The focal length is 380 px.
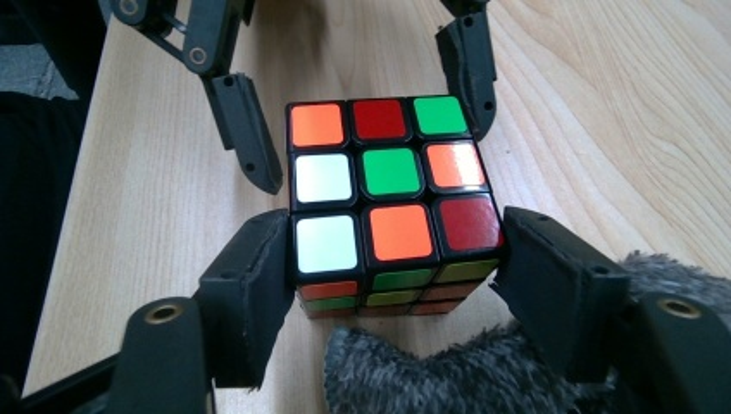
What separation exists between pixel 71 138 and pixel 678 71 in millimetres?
372

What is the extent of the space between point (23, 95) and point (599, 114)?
1.241ft

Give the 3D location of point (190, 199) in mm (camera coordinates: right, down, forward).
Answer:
(-75, -3, 160)

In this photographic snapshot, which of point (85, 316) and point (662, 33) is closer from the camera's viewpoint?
point (85, 316)

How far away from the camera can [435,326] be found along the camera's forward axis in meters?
0.14

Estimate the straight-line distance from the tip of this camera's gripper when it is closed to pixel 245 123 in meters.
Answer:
0.06

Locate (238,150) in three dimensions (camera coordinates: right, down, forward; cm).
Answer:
(-4.1, -1.8, 12.1)

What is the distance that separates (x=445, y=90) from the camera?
196 mm

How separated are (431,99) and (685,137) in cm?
17.1

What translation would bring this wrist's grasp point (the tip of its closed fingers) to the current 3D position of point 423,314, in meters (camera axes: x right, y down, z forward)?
(0.013, 0.034, 0.029)

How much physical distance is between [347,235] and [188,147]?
0.400 feet

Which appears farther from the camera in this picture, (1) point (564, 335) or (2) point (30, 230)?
(2) point (30, 230)

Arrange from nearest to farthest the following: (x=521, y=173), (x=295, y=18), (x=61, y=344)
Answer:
(x=61, y=344) < (x=521, y=173) < (x=295, y=18)

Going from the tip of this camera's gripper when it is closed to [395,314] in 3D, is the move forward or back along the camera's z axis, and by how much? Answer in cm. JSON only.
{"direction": "forward", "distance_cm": 2.5}

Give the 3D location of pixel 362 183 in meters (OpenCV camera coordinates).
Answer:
(0.000, -0.005, 0.088)

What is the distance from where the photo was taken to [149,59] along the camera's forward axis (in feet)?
0.64

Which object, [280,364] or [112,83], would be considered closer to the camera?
[280,364]

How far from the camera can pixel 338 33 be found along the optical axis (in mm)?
212

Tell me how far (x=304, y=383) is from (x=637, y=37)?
26.4cm

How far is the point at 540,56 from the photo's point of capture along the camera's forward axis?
0.21 m

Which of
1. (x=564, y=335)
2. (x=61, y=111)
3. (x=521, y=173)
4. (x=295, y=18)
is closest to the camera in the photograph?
(x=564, y=335)

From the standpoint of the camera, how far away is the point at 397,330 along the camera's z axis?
0.14 m

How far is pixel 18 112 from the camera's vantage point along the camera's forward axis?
244 millimetres

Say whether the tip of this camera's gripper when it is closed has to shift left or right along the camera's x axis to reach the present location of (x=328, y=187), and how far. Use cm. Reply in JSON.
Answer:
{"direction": "left", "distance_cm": 1.7}

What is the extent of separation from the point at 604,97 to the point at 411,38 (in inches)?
4.30

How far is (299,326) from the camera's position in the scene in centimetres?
13.9

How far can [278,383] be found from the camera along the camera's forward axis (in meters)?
0.13
